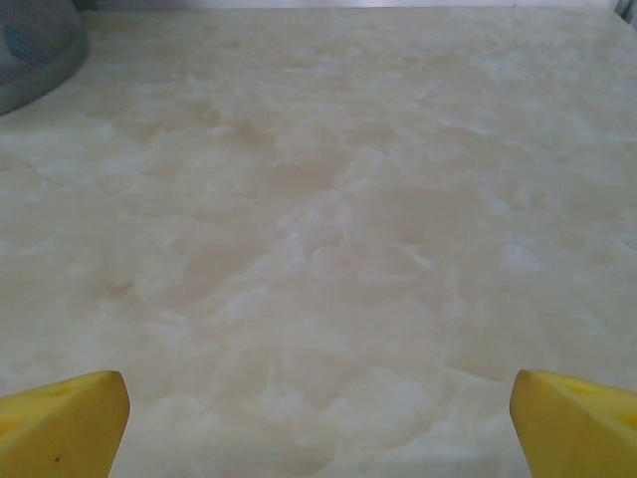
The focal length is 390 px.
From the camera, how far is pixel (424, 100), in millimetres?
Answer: 289 millimetres.
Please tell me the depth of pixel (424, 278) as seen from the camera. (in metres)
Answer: I'd estimate 0.19 metres.
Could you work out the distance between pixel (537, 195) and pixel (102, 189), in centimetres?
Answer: About 26 centimetres, straight-line.
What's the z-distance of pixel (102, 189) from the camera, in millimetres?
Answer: About 232 millimetres from the camera.
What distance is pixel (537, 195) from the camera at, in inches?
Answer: It's 9 inches away.
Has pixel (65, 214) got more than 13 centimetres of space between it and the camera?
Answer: Yes.
